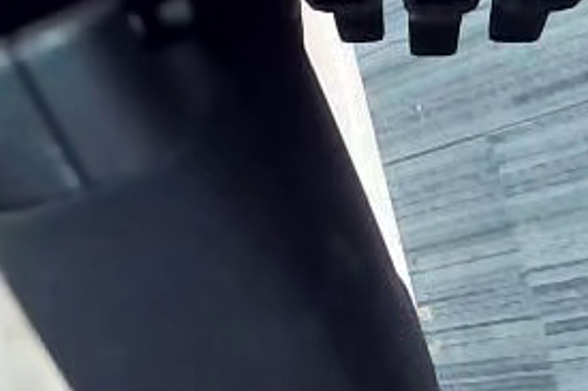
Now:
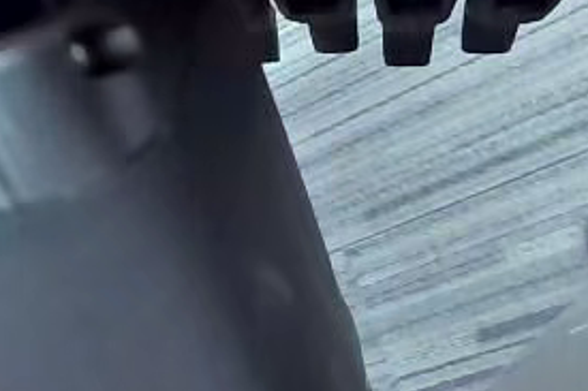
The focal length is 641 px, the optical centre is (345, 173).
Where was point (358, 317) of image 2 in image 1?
[493, 207]
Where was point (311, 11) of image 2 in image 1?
on the gripper
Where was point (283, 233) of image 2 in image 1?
on the gripper
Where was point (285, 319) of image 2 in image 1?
on the gripper
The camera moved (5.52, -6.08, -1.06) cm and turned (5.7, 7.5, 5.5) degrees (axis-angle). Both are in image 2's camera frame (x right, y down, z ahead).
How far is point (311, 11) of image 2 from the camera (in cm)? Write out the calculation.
In image 1: it moves with the camera, so can't triangulate
Depth by eye ≈ 10.8 cm
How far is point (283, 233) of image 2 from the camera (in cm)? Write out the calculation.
In image 1: it moves with the camera, so can't triangulate
Depth by eye ≈ 6.0 cm
